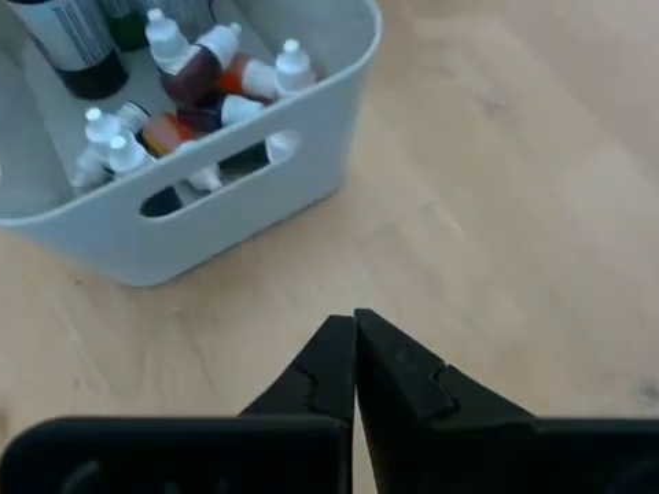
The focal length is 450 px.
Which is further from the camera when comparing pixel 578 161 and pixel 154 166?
pixel 578 161

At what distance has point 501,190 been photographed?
211 millimetres

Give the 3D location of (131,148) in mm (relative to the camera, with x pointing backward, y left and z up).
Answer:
(-179, 81, 40)

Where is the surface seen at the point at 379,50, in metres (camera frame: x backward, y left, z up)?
(-0.247, -0.027, 0.107)

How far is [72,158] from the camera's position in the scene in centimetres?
21.9

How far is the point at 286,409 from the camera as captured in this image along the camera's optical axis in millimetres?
60

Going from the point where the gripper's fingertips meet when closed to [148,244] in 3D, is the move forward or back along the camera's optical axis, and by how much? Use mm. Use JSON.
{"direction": "forward", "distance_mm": 51}

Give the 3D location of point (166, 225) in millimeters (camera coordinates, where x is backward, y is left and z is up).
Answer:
(-156, 57, 7)

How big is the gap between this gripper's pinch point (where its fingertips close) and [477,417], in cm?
5.2

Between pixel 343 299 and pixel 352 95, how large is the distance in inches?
3.29

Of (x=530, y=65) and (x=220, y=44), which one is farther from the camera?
(x=530, y=65)

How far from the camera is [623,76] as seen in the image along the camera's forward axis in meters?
0.237

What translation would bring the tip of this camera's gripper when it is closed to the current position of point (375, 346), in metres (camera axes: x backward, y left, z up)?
(0.025, -0.002, 0.001)

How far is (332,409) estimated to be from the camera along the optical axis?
60 mm

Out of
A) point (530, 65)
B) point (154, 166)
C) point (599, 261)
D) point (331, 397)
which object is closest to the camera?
point (331, 397)

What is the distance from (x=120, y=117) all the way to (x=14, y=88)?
0.057m

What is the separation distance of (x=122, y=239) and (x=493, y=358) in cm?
14.6

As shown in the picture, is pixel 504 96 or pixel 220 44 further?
pixel 504 96

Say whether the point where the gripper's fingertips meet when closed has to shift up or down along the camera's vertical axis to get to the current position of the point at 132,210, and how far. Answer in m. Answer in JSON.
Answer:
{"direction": "up", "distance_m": 0.031}

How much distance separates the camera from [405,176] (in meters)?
0.214

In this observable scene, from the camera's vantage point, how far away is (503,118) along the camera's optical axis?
0.227 metres

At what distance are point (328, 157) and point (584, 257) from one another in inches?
4.69

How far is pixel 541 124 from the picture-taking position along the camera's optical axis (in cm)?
22.6

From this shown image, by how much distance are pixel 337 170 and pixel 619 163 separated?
13.6 centimetres

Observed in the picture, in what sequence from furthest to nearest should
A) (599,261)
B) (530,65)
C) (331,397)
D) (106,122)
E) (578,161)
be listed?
(530,65), (578,161), (599,261), (106,122), (331,397)

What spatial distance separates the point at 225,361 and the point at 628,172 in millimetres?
202

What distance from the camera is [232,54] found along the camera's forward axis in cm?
20.6
